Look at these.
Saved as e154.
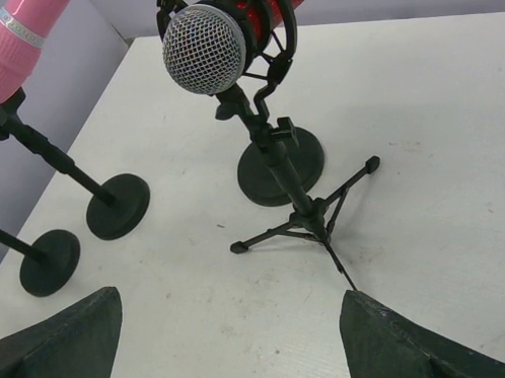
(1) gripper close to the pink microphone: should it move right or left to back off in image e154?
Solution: right
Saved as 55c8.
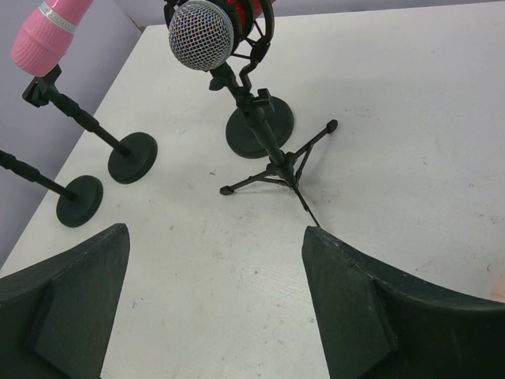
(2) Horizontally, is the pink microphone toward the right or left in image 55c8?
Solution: left
